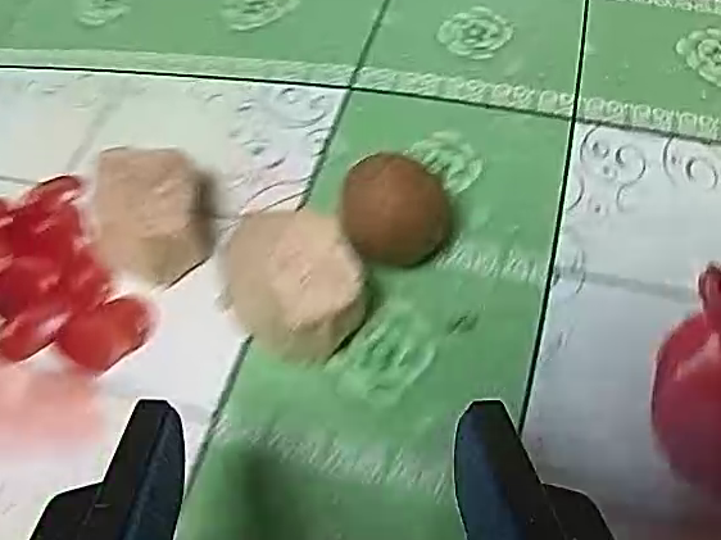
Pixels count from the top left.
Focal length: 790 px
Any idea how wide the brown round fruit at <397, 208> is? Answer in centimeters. 2.3 centimeters, roughly.
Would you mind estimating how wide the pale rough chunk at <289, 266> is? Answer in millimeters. I'd estimate 27 millimeters.
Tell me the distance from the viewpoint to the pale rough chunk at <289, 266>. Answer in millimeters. It's 155 millimeters away.
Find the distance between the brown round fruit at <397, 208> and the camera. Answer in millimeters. 158 millimeters.
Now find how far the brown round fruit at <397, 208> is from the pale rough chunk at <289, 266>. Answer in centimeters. About 2.5 centimeters apart.
